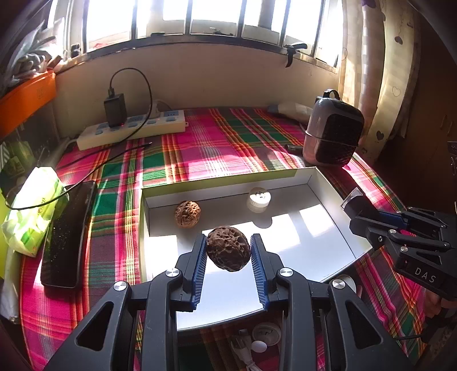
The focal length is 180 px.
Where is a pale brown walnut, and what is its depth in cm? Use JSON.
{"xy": [187, 213], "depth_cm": 17.7}
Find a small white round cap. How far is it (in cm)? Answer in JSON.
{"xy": [258, 196], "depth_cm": 20.8}
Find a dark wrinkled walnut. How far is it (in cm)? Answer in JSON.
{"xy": [228, 248], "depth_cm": 10.2}
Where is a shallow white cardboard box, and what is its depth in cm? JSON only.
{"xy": [323, 182], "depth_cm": 23.0}
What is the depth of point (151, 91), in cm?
37.0
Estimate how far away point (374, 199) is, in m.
0.267
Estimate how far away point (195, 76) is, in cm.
38.4
